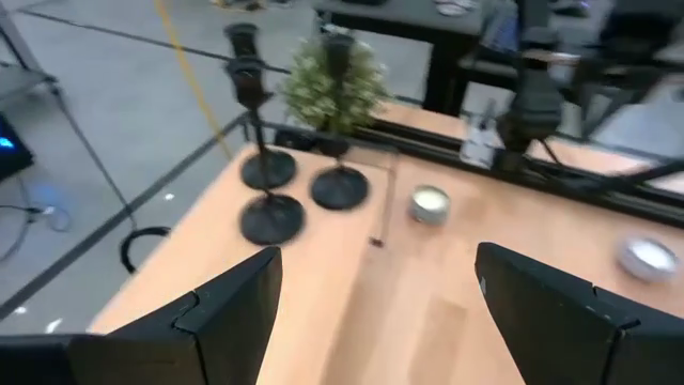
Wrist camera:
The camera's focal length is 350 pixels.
Input: Quick one: the spot at (488, 187) or the spot at (286, 48), which is farther out from the camera?
Output: The spot at (286, 48), it's more distant.
Input: Quick one: the spot at (206, 24) or the spot at (184, 198), which is farther out from the camera?
Output: The spot at (206, 24), it's more distant.
Input: Quick one: the spot at (91, 281) or the spot at (21, 155), which is farther out from the camera?
Output: The spot at (21, 155), it's more distant.
Input: Find the depth of the spot at (217, 151).
Output: The spot at (217, 151) sits about 2.08 m away.
Input: How far is the spot at (488, 187) located from the spot at (21, 155)?
Output: Roughly 2.41 m.
